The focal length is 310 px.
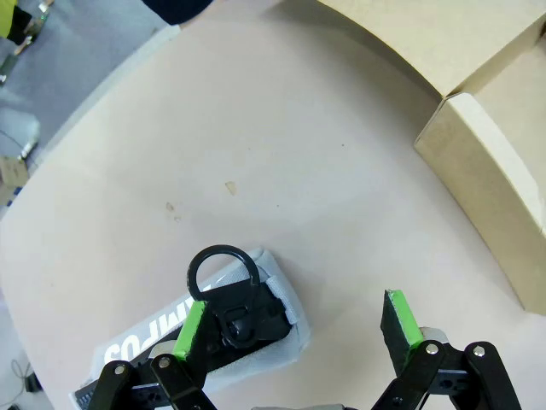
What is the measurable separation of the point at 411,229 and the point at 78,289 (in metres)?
0.332

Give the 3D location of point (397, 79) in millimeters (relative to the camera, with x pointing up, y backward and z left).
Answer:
(119, -249, -113)

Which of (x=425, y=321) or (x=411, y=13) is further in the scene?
(x=425, y=321)

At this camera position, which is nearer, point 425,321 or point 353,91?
point 425,321

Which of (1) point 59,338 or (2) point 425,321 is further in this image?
(1) point 59,338

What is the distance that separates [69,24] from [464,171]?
233.3 cm

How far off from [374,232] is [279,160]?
0.325 feet

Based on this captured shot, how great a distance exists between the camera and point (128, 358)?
256mm

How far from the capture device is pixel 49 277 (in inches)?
11.45

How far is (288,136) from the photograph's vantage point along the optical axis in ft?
0.853

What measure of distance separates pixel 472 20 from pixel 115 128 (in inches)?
13.74

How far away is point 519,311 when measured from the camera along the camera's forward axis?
0.654 ft

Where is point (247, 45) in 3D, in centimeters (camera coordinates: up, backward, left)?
(16.6, -28.2, 2.6)

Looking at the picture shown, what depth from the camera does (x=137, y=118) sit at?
0.294m

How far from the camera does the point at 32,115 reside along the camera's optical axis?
1430 millimetres

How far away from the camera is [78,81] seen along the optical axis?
1385 millimetres

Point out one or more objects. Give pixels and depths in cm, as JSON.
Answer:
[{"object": "pouch", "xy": [256, 341], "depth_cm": 15.9}, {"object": "box", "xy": [495, 179], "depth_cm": 15.3}]

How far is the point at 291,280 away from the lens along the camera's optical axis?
0.243m
